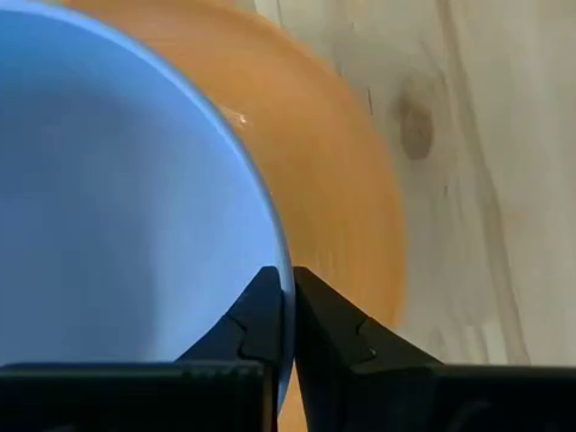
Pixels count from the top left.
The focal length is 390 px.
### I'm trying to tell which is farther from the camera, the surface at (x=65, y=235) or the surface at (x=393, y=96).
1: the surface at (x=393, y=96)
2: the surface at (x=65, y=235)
1

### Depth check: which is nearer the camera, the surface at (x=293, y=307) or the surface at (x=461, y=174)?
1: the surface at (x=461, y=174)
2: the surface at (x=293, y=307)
2

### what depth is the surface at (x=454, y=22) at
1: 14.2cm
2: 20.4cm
2

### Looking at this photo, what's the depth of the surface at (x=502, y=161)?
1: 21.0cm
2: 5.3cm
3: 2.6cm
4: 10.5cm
1

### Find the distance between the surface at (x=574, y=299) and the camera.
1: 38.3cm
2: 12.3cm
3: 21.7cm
3

